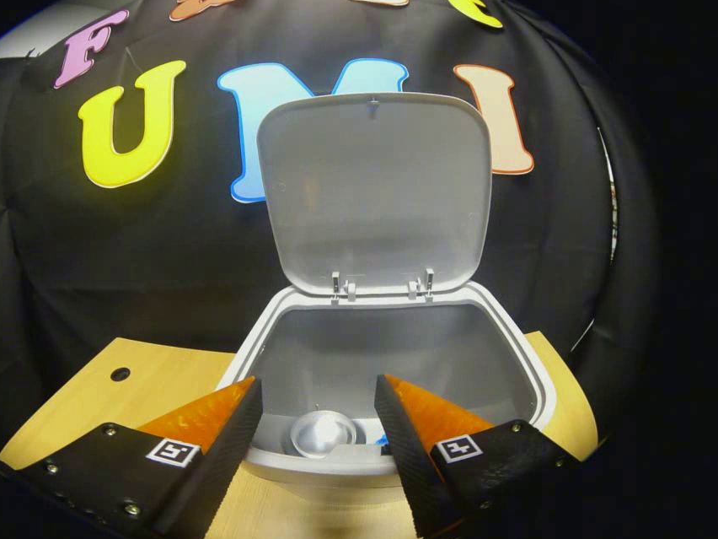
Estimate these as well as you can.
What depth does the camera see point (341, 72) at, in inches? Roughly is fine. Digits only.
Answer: 13
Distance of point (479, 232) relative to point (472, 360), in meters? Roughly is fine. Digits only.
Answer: 0.14
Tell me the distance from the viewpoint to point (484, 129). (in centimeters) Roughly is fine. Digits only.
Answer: 16
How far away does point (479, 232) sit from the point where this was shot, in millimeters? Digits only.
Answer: 213
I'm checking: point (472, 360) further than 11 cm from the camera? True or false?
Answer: true
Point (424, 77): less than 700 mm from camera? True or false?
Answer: true
